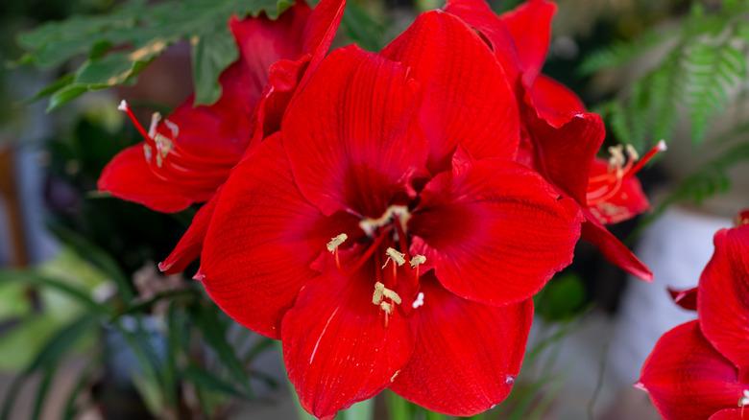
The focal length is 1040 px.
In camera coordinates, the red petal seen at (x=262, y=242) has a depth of 0.443 m.
